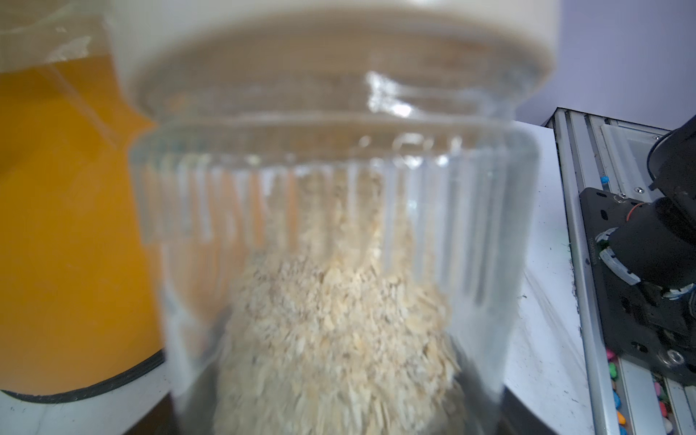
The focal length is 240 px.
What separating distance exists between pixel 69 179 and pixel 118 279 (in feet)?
0.212

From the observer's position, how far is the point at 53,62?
0.284 feet

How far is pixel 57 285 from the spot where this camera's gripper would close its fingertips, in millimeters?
143

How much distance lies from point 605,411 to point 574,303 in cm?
8.1

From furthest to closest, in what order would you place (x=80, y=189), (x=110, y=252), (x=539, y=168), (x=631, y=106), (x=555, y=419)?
1. (x=631, y=106)
2. (x=539, y=168)
3. (x=555, y=419)
4. (x=110, y=252)
5. (x=80, y=189)

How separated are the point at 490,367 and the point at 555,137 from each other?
40.6 centimetres

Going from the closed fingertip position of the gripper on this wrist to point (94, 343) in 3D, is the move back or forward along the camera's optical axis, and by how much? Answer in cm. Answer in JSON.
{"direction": "forward", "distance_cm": 5.9}

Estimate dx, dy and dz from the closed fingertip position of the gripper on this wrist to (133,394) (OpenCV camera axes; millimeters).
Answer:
(-159, 78, 90)

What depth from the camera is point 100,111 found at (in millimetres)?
105

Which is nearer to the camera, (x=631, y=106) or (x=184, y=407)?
(x=184, y=407)

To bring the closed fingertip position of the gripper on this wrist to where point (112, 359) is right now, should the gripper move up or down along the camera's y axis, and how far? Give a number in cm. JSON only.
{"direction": "down", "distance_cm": 4.5}

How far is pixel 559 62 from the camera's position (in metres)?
0.403

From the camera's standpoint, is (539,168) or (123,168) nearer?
(123,168)

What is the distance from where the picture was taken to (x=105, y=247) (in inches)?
5.07

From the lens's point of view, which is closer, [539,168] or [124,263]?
[124,263]

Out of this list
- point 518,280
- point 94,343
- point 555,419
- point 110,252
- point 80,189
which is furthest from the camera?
point 518,280

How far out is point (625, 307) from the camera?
22.3cm

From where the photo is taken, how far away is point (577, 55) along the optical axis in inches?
15.46

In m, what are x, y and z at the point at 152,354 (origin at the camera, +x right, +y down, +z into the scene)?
(-0.150, 0.103, 0.192)

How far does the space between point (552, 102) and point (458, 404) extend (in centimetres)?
57.2

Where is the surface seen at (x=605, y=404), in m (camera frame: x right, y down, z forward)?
(0.199, 0.135, 0.185)

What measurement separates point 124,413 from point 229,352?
222 millimetres

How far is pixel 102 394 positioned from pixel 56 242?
0.148m

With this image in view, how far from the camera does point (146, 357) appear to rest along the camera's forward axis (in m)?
0.189

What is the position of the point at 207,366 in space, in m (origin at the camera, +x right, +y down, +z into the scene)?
(-0.044, 0.046, 0.079)

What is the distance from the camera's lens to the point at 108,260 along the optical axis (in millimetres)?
133

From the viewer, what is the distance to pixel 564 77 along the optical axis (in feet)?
1.367
